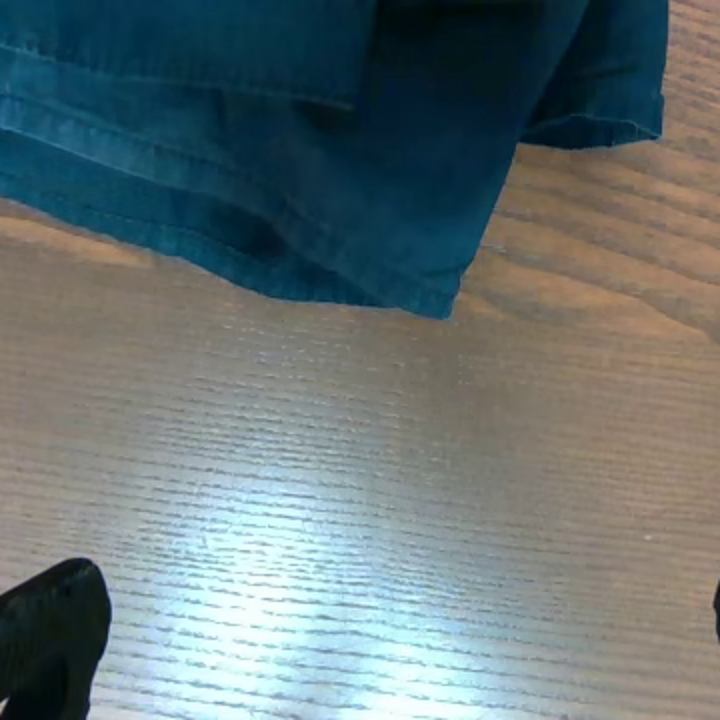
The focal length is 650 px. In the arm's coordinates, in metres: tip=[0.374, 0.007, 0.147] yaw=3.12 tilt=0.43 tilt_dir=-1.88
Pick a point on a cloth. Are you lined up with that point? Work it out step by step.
Cloth: at (271, 137)
Going straight down, the gripper lands at: (359, 429)
Offset right in the picture: about -0.031 m
Offset up in the picture: about 0.100 m
Picture right, in the arm's axes = (cos(yaw), sin(yaw)) = (cos(3.12), sin(3.12)) = (-1.000, 0.022)
Picture up, in the arm's axes = (-sin(yaw), cos(yaw)) = (-0.022, -1.000)
Move = offset right * picture right + offset up * picture up = -0.031 * (-1.000, 0.022) + 0.100 * (-0.022, -1.000) = (0.029, -0.101) m
Target = tip + move = (0.374, 0.007) + (0.029, -0.101) = (0.403, -0.094) m
Distance to move = sqrt(0.029^2 + (-0.101)^2) = 0.105 m
Lined up (within 0.02 m)? 0.105 >= 0.02, so no
